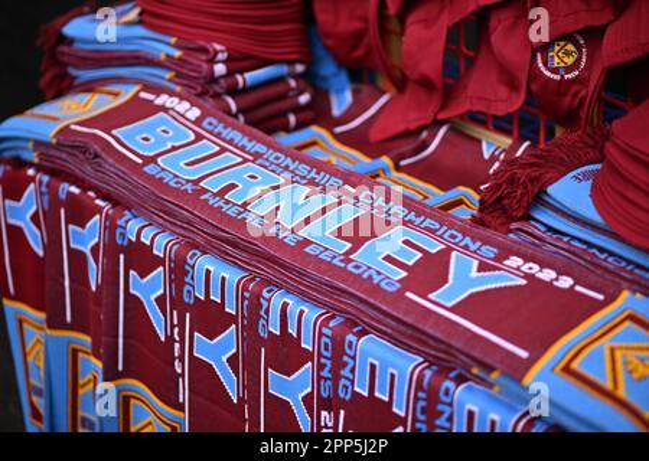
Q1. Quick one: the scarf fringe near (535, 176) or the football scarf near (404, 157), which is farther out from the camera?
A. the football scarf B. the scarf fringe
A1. A.

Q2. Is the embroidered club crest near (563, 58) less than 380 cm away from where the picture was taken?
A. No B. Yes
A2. B.

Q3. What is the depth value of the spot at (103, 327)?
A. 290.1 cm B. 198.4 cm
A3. B.

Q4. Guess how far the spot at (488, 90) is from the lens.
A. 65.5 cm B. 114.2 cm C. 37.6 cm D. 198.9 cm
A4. D.

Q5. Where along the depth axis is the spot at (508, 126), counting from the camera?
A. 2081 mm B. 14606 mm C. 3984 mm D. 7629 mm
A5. A.

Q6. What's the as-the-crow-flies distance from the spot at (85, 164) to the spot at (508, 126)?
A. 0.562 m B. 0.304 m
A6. A.

